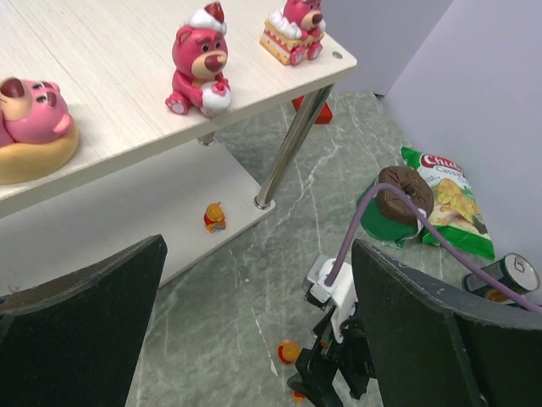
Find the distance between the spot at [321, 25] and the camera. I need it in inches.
11.8 inches

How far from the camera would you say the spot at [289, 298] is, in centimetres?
55.6 centimetres

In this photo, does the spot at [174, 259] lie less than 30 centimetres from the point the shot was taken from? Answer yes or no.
no

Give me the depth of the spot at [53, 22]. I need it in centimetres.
24.2 centimetres

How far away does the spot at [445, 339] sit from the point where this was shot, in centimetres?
6.9 centimetres

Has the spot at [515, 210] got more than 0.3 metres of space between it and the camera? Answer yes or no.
yes

